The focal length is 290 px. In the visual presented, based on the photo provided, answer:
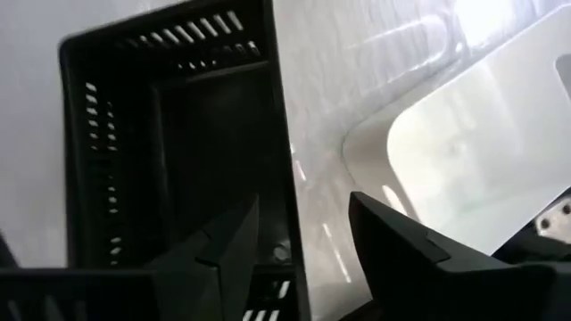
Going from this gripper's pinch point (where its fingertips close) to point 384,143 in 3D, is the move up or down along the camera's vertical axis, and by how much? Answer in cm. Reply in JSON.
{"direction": "up", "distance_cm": 2.8}

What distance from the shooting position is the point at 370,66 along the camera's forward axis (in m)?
0.26

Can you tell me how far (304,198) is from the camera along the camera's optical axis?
9.79 inches

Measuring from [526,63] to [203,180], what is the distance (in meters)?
0.34

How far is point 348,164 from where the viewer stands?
247 millimetres

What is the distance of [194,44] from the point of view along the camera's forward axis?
17.5 cm

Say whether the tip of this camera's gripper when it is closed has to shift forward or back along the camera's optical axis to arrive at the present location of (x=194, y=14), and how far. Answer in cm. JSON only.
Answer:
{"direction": "forward", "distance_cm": 3.9}

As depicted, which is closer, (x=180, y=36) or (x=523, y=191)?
(x=180, y=36)

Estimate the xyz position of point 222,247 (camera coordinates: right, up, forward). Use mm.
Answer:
(-14, -20, 65)

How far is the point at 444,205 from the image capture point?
0.28 meters

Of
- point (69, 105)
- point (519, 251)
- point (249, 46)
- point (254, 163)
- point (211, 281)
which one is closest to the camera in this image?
point (211, 281)

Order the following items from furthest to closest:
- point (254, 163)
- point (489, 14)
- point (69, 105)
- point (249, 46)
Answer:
1. point (489, 14)
2. point (254, 163)
3. point (249, 46)
4. point (69, 105)

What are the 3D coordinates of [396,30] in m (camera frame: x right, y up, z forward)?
(0.102, 0.117, 0.264)

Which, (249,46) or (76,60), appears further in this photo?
(249,46)

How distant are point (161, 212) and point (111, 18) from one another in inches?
5.81

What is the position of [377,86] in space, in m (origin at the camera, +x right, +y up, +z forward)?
(0.084, 0.064, 0.261)

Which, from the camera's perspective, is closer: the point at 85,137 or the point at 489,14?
the point at 85,137

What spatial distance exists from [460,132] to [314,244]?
177 mm

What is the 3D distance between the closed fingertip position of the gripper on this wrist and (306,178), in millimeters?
140

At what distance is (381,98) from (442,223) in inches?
5.23

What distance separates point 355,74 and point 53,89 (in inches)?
9.22

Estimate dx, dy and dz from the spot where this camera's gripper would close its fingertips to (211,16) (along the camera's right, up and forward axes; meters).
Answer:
(-0.049, 0.093, 0.042)

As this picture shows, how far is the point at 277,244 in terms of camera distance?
0.675 ft

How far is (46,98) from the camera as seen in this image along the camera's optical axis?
0.20 meters

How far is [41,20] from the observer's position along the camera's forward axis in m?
0.20

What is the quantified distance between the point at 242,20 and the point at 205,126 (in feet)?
0.28

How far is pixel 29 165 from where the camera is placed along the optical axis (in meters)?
0.20
